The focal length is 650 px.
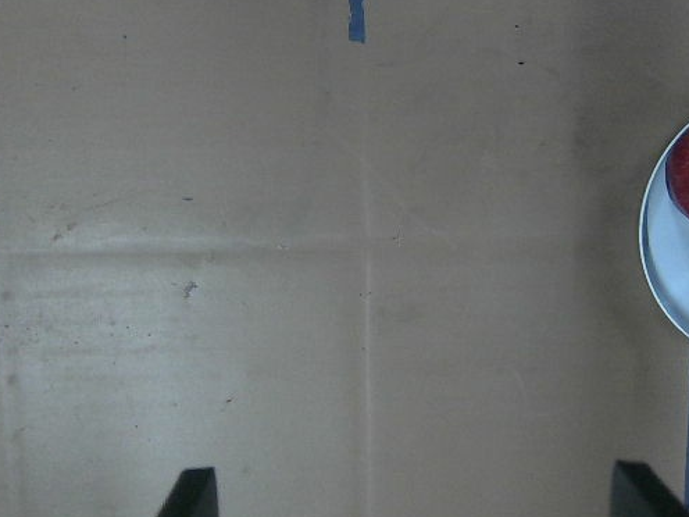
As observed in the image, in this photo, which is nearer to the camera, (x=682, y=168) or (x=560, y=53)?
(x=682, y=168)

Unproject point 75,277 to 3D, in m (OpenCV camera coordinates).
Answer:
(-0.181, 0.013, 0.439)

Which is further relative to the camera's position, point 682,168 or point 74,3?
point 74,3

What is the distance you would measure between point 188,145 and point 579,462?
348 mm

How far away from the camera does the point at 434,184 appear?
430mm

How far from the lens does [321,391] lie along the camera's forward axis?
1.471 feet

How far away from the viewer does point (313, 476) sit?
45.6 centimetres

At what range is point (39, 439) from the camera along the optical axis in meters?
0.454

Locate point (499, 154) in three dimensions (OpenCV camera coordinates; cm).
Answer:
(10.3, -6.9, 42.7)

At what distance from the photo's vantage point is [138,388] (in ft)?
1.472

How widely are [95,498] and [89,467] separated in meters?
0.023

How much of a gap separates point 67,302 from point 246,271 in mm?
123

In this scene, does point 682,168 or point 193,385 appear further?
point 193,385

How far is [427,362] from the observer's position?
445 millimetres

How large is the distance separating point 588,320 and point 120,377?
324mm

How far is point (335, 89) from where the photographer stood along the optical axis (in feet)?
1.385

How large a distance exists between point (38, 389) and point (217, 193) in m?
0.184

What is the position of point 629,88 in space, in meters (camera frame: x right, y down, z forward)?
(0.189, -0.113, 0.420)

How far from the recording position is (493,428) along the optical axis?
45.0 cm

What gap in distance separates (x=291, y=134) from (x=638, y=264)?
0.822 feet

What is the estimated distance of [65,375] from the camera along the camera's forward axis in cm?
44.8
